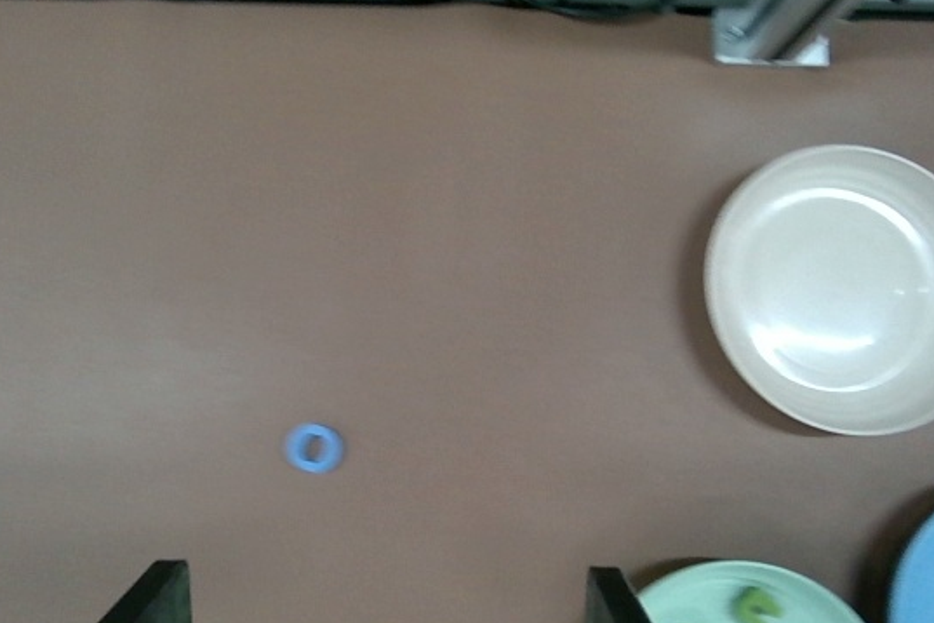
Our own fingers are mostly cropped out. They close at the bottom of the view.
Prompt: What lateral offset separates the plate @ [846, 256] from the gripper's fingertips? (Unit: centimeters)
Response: right by 30.2 centimeters

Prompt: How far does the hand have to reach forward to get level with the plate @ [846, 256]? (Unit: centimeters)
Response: 31.8 centimeters

